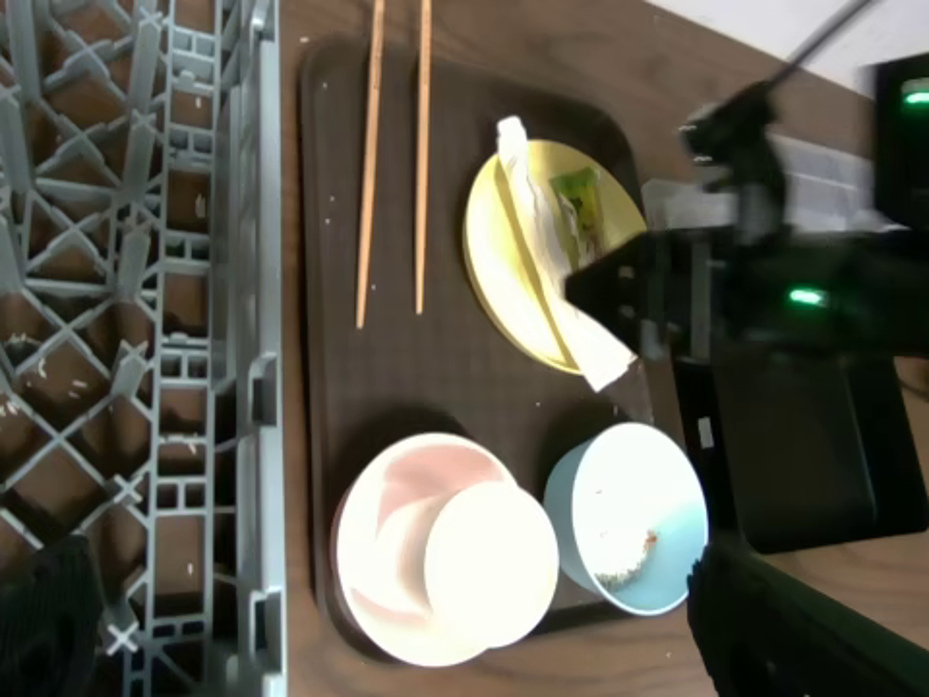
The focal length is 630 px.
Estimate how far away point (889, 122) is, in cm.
23.4
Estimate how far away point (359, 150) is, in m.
0.431
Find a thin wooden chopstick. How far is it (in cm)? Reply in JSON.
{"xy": [374, 136], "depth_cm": 42.9}
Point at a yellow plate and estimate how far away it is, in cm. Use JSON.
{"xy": [490, 242], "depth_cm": 46.0}
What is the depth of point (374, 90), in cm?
43.6
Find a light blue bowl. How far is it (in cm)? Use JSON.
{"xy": [631, 463], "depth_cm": 44.2}
